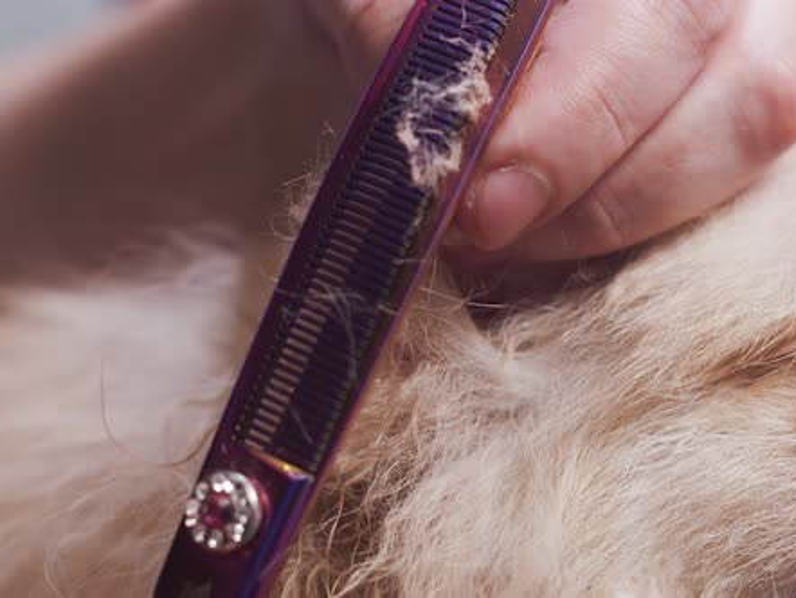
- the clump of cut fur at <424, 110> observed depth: 22.8 centimeters
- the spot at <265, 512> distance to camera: 22.4 centimeters
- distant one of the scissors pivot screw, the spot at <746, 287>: The spot at <746, 287>
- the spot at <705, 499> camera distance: 27.6 centimeters
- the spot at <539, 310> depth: 28.9 centimeters
